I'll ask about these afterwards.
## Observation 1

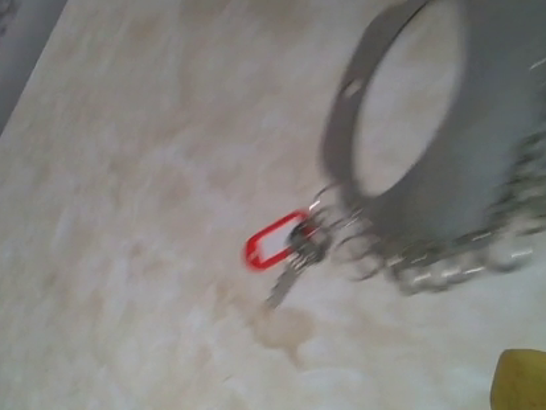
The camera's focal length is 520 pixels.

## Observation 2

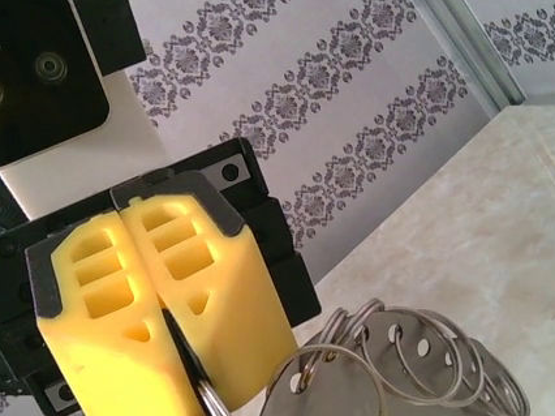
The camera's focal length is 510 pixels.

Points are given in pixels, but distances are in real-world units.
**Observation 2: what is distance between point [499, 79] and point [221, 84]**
About 15.5 in.

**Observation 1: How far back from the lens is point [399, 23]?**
About 11.6 in.

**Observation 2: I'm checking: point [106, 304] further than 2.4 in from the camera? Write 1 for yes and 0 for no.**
1

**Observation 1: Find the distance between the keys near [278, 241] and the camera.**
About 11.9 in.

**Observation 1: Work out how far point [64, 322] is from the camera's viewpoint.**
About 16.1 in.

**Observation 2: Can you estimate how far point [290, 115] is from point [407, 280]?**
About 11.2 in.

